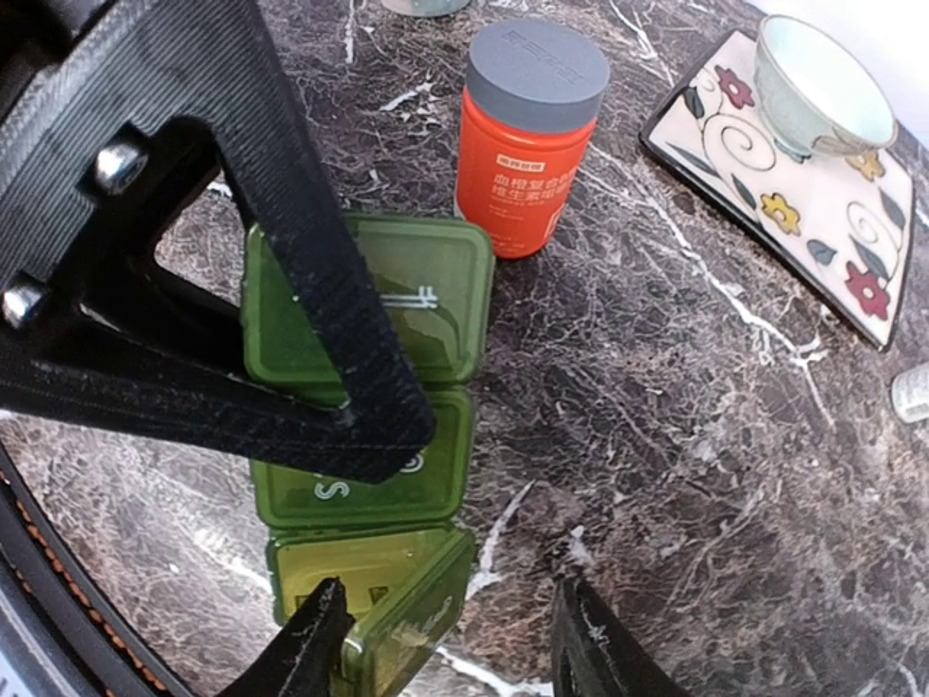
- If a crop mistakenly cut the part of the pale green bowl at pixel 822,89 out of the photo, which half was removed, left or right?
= right
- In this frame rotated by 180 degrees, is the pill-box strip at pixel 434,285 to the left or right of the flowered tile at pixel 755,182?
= right
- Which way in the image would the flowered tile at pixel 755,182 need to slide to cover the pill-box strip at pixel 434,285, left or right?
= left
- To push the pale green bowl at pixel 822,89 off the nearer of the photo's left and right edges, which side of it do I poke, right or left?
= left
